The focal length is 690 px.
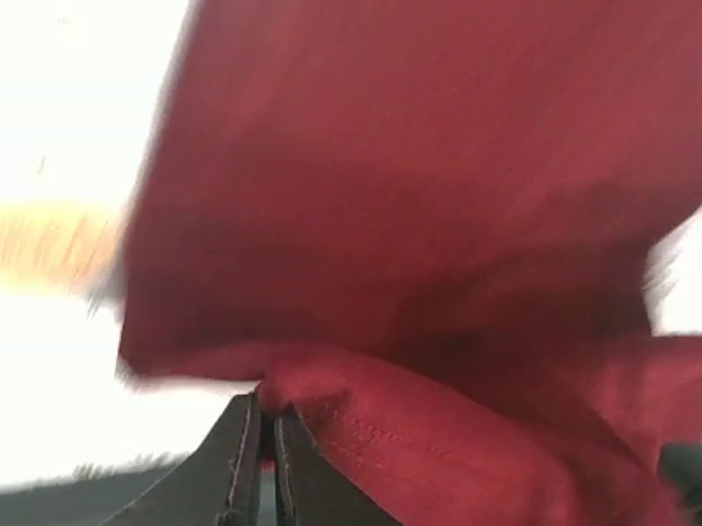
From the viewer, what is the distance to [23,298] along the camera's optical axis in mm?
180

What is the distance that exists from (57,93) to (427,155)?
103mm

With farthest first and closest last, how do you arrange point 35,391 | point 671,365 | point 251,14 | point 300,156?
point 671,365
point 35,391
point 300,156
point 251,14

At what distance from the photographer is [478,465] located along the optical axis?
0.568ft

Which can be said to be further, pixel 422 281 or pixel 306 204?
pixel 422 281

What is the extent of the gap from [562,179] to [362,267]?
2.94 inches

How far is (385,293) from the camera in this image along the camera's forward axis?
233mm

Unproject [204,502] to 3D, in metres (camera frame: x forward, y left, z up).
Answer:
(0.084, 0.018, -0.030)

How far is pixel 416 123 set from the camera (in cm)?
19.5

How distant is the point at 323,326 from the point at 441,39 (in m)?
0.10

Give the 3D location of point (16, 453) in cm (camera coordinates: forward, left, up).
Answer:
(22.5, 11.7, -6.6)

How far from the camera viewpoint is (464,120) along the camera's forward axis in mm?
202

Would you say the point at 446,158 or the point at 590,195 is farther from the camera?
the point at 590,195

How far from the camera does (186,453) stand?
273 mm

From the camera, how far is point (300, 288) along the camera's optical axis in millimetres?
216

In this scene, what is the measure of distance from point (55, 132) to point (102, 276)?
0.159 feet

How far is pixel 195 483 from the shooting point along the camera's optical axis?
90mm

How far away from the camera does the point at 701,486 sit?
1.383 feet

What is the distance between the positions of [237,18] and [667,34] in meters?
0.13

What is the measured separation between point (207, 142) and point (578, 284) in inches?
6.56

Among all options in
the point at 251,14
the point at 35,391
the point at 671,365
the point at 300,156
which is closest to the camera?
the point at 251,14

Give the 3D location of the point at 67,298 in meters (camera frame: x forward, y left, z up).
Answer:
(0.188, 0.080, -0.010)
